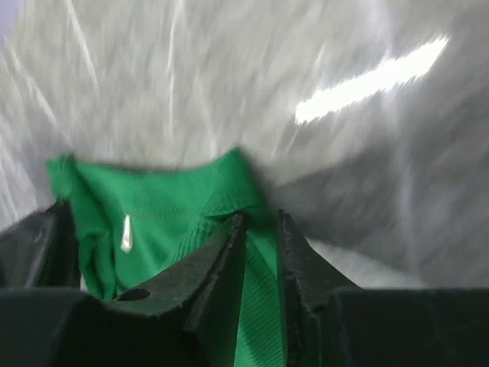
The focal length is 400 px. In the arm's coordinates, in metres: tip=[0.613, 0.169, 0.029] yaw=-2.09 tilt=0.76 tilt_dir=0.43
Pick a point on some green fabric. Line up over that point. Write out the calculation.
Green fabric: at (175, 209)
Going straight down, the gripper lands at: (260, 220)
Error right in the picture ≈ -0.053 m
Error up in the picture ≈ -0.016 m, after correcting for the viewing angle (in raw pixels, the point is above the landing spot)
Picture right, in the arm's axes = (cos(yaw), sin(yaw)) = (cos(-2.09), sin(-2.09)) = (-0.496, -0.868)
Picture up, in the arm's axes = (-sin(yaw), cos(yaw)) = (0.868, -0.496)
Move = error right * picture right + error up * picture up = -0.053 * (-0.496, -0.868) + (-0.016) * (0.868, -0.496) = (0.012, 0.054) m
New position = tip + move = (0.613, 0.169) + (0.012, 0.054) = (0.625, 0.223) m
Distance to move = sqrt(0.012^2 + 0.054^2) = 0.055 m
Already lined up (within 0.02 m)? 0.055 >= 0.02, so no
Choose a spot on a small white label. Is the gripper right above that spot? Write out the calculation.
Small white label: at (126, 244)
Going straight down, the gripper lands at: (260, 220)
Error right in the picture ≈ -0.100 m
Error up in the picture ≈ -0.055 m
Picture right, in the arm's axes = (cos(yaw), sin(yaw)) = (cos(-2.09), sin(-2.09)) = (-0.496, -0.868)
Picture up, in the arm's axes = (-sin(yaw), cos(yaw)) = (0.868, -0.496)
Move = error right * picture right + error up * picture up = -0.100 * (-0.496, -0.868) + (-0.055) * (0.868, -0.496) = (0.002, 0.114) m
New position = tip + move = (0.613, 0.169) + (0.002, 0.114) = (0.615, 0.283) m
Distance to move = sqrt(0.002^2 + 0.114^2) = 0.114 m
Lined up (within 0.02 m)? 0.114 >= 0.02, so no
